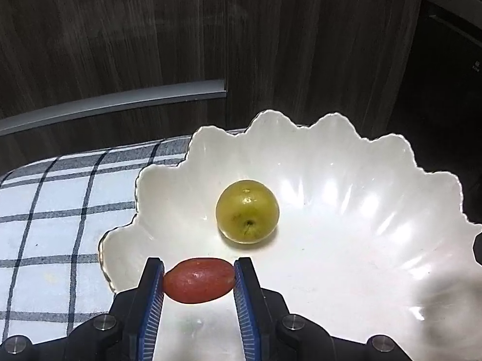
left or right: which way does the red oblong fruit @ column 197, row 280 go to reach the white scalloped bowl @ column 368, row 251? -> Right.
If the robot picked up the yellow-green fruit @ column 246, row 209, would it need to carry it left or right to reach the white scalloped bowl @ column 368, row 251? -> Right.
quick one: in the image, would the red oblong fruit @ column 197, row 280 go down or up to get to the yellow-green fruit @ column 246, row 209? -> Up.
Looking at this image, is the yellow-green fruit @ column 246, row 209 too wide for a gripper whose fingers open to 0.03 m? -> Yes.
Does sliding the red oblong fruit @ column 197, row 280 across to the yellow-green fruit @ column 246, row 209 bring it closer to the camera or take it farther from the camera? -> Farther.
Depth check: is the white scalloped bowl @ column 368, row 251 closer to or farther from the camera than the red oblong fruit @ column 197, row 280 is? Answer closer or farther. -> Farther.
